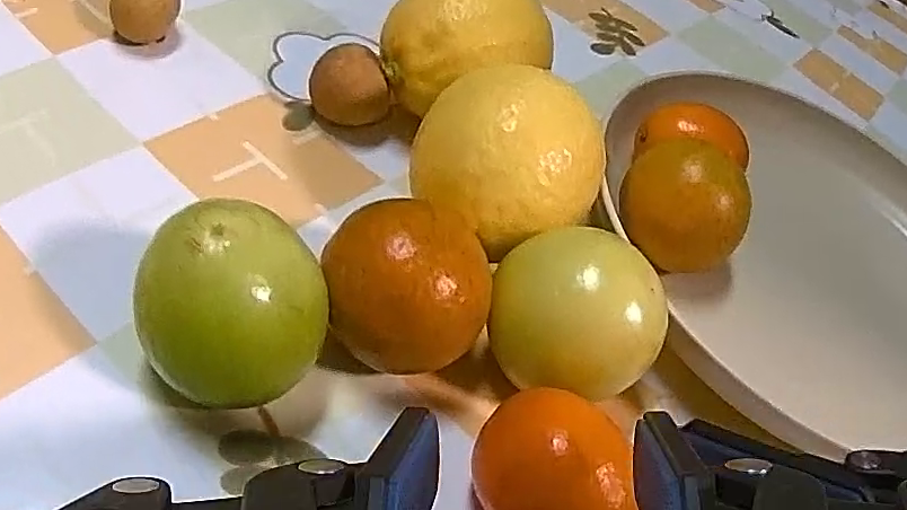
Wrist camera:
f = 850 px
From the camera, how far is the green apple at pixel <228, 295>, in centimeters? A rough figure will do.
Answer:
17
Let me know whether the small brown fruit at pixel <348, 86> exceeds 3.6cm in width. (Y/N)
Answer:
N
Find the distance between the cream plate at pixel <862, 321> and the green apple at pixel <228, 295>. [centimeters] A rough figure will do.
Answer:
23
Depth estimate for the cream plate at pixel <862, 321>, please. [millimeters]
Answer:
305
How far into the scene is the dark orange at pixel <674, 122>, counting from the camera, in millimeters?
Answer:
301
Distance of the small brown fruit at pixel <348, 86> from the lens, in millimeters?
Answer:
265
